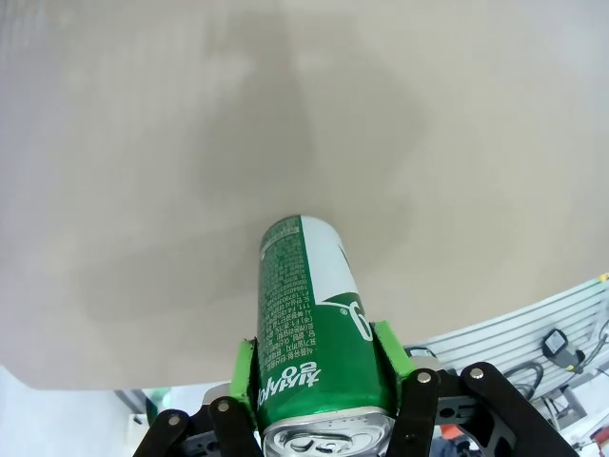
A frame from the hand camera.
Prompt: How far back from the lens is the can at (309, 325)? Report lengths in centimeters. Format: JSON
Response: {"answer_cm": 12.8}

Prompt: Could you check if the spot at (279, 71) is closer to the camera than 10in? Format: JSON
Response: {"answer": true}

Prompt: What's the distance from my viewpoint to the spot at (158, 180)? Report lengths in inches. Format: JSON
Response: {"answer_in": 7.1}

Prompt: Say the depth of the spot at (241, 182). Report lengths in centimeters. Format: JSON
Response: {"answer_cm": 18.8}

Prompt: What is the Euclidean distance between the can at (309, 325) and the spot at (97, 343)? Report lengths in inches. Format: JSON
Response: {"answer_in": 7.8}

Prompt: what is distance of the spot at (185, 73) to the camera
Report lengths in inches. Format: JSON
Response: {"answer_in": 6.1}

